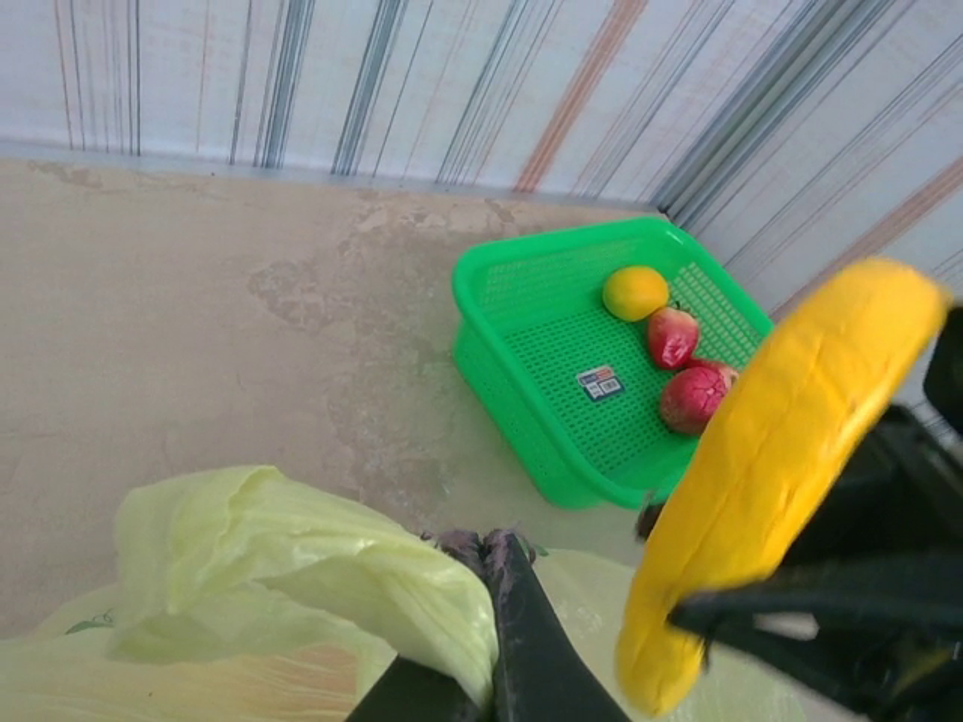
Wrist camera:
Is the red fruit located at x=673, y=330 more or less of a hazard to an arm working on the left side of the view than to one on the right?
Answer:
less
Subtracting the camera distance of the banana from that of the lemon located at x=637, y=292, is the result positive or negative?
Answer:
positive
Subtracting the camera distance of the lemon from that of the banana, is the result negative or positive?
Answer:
negative
